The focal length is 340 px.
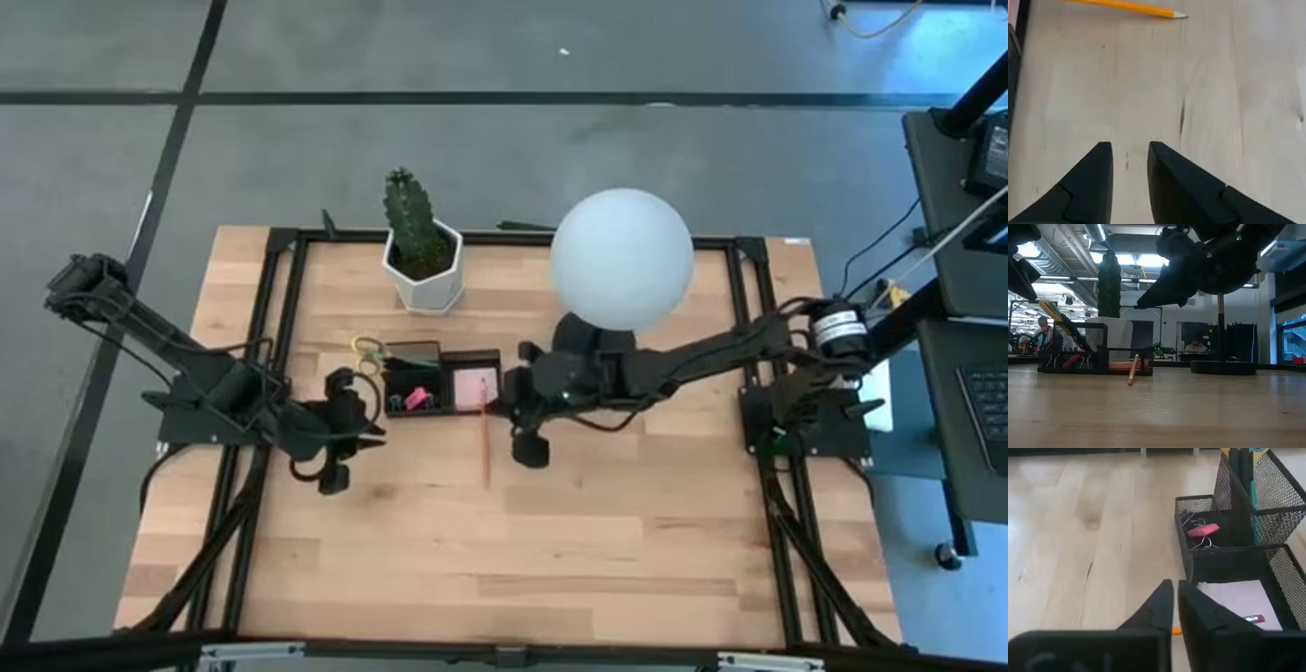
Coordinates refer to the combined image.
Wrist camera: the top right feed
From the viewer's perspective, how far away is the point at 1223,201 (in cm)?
7.3

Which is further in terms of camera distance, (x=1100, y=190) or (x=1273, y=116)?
(x=1273, y=116)

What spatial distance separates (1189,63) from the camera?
266 mm

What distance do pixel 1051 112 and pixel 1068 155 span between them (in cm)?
3.4

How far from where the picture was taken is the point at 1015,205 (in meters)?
0.196

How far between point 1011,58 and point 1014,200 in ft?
0.307

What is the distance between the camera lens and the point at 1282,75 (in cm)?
27.9

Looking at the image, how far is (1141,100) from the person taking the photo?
24.4 cm

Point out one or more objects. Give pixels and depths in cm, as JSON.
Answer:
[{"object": "wooden counter", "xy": [1254, 67], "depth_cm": 27.6}]

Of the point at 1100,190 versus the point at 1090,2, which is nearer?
the point at 1100,190

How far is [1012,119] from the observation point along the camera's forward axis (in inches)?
8.54

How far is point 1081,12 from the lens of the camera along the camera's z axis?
265mm

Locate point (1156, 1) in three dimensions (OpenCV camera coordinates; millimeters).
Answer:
(-2, -93, 285)

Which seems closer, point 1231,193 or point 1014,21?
point 1231,193

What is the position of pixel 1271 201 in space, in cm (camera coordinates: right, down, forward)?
(7.2, 5.8, 23.5)

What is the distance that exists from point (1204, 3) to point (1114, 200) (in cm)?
18.2

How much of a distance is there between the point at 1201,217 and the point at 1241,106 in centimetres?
20.2

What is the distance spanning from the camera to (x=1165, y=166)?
0.288 feet
